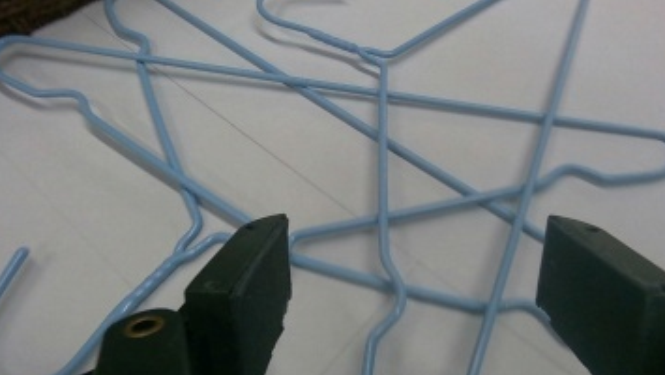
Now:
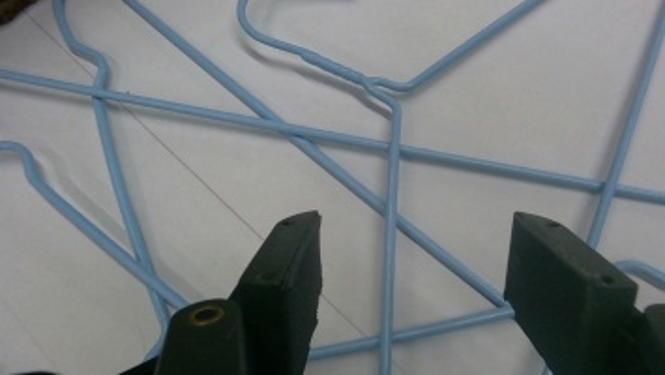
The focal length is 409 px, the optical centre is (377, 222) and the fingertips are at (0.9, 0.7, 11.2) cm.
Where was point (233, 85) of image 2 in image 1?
[250, 55]
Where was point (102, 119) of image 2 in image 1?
[144, 77]
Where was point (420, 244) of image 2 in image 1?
[407, 159]
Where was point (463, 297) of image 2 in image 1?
[442, 193]
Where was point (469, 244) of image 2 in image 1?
[446, 156]
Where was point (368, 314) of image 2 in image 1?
[364, 206]
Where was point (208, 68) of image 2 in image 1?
[231, 43]
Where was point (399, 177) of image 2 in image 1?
[388, 114]
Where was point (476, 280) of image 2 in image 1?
[452, 180]
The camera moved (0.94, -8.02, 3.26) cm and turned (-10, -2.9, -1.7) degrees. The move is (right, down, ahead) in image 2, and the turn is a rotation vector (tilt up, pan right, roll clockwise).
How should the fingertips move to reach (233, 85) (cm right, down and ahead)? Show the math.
Match in image 1: (250, 55)
Lens distortion: small
With the camera's turn undone = (250, 55) rotated by (10, 2.9, 1.7) degrees = (268, -36)
Parallax in y = -36 - 85 = -121 px
Pixels from centre = -36 - 222 = -258 px
Depth = (focal length × move down - pixels from centre × move ahead) / parallax = (409 × (-8.02) - (-258) × 3.26) / (-121) = (-3280.18 - (-841.08)) / (-121) = -2439.1 / (-121) = 20.2 cm
Right of the camera = (x - centre x) × depth / focal length = (233 - 377) × 20.2 / 409 = -7.1 cm
Down from the camera = (y - centre y) × depth / focal length = (85 - 222) × 20.2 / 409 = -6.8 cm
Offset = (right, down, depth) - fingertips = (-7.1, -6.8, 20.2) - (0.9, 0.7, 11.2) = (-8.0, -7.5, 9.0) cm
Between the fingers? no
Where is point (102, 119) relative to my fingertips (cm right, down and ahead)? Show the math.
Match in image 1: (144, 77)
Lens distortion: small
With the camera's turn undone = (144, 77) rotated by (10, 2.9, 1.7) degrees = (159, -11)
Parallax in y = -11 - 119 = -130 px
Pixels from centre = -11 - 222 = -233 px
Depth = (focal length × move down - pixels from centre × move ahead) / parallax = (409 × (-8.02) - (-233) × 3.26) / (-130) = (-3280.18 - (-759.58)) / (-130) = -2520.6 / (-130) = 19.4 cm
Right of the camera ≈ -13.2 cm
Down from the camera ≈ -5.0 cm
Offset = (right, down, depth) - fingertips = (-13.2, -5.0, 19.4) - (0.9, 0.7, 11.2) = (-14.1, -5.7, 8.2) cm
Between the fingers? no
